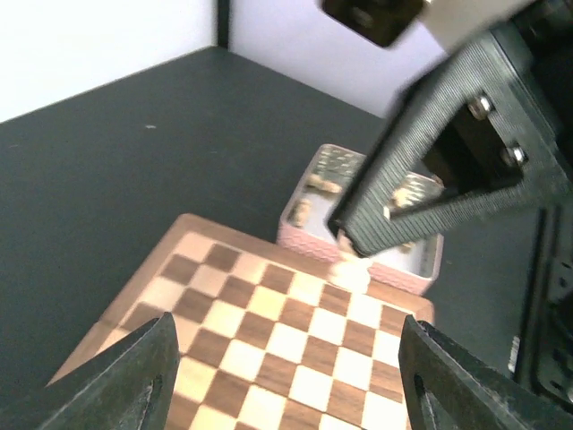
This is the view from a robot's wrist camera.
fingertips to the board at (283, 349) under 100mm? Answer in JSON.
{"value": false}
